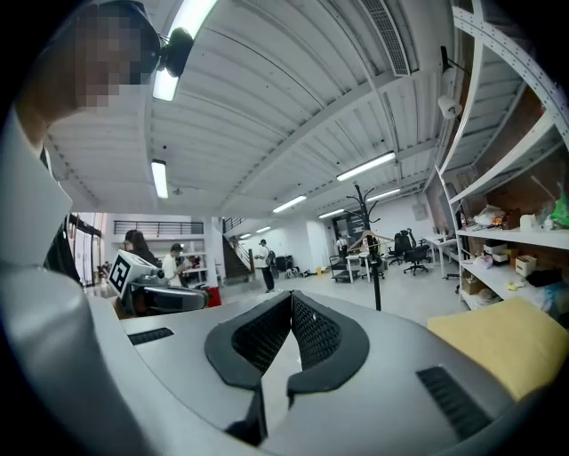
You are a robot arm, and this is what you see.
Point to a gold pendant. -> Not in frame.
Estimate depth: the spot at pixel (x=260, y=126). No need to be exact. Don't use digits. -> One hundred sixty-three centimetres.
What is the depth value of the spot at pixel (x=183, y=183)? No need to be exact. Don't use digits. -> Two hundred forty-seven centimetres.
